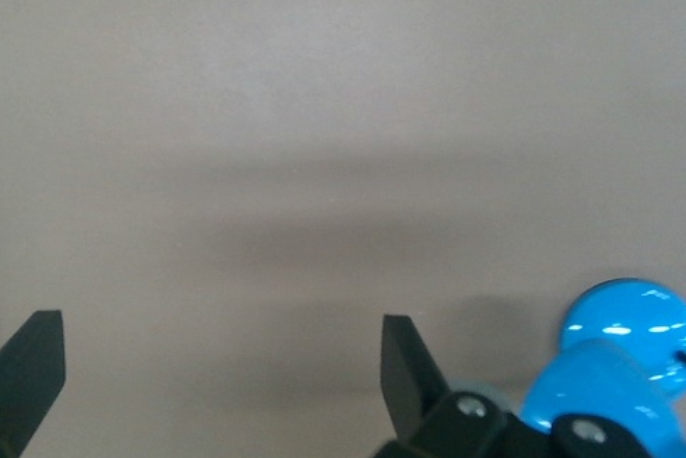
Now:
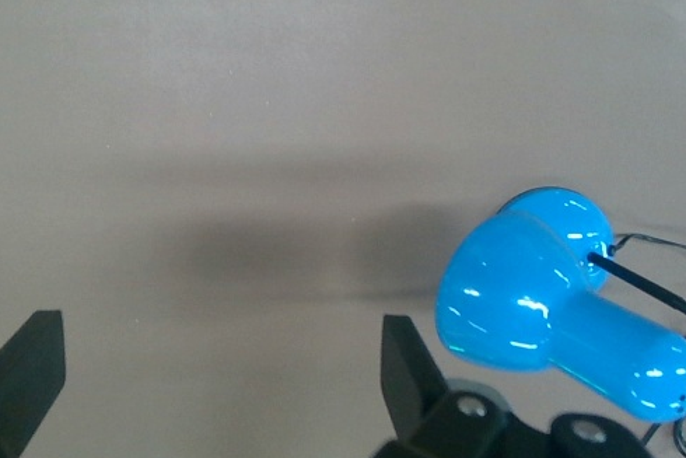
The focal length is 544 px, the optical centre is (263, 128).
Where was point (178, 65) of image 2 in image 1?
[245, 165]
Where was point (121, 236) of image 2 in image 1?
[194, 329]
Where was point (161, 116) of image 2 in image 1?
[230, 215]
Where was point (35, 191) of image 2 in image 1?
[113, 286]
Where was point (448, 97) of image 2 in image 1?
[515, 189]
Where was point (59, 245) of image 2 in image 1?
[136, 338]
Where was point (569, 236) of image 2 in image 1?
[652, 331]
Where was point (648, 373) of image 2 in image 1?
out of view
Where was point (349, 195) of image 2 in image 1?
[417, 288]
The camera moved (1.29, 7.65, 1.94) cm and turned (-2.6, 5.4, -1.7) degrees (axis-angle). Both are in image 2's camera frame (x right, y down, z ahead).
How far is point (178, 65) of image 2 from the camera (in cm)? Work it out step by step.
In image 1: (245, 165)
Lens distortion: small
Corrected for the turn = (245, 165) rotated by (2.6, -5.4, 1.7) degrees = (193, 139)
Parallax in y = 139 - 65 = 74 px
Pixels from centre = 139 - 128 = 11 px
Depth = (focal length · move down - pixels from centre · move ahead) / parallax = (544 · 7.65 - 11 · 1.94) / 74 = (4161.6 - 21.34) / 74 = 4140.26 / 74 = 55.9 cm
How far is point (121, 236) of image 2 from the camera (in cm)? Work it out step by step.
In image 1: (194, 329)
Lens distortion: small
Corrected for the turn = (194, 329) rotated by (2.6, -5.4, 1.7) degrees = (137, 302)
Parallax in y = 302 - 236 = 66 px
Pixels from centre = 302 - 128 = 174 px
Depth = (focal length · move down - pixels from centre · move ahead) / parallax = (544 · 7.65 - 174 · 1.94) / 66 = (4161.6 - 337.56) / 66 = 3824.04 / 66 = 57.9 cm
